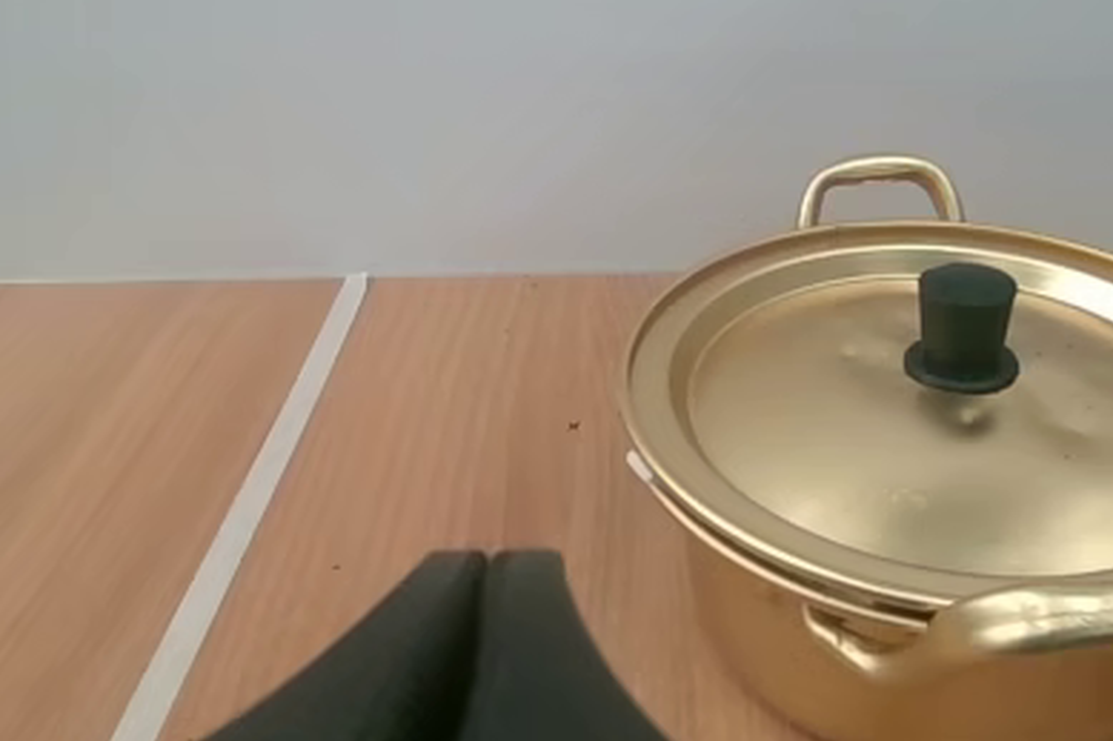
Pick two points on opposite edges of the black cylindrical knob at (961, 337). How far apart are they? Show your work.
Real size ~ 3.2 cm
Edge pixels: (961, 264), (961, 393)
Size in the image = 393 - 264 = 129 px
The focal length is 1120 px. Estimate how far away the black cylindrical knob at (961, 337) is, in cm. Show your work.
Distance = focal length * real size / size in the image = 1120 * 3.2 / 129 = 27.8 cm
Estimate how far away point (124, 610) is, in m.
0.325
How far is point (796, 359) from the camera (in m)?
0.298
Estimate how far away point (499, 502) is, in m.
0.363
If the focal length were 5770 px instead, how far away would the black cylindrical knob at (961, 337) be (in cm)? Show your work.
Distance = focal length * real size / size in the image = 5770 * 3.2 / 129 = 143.1 cm
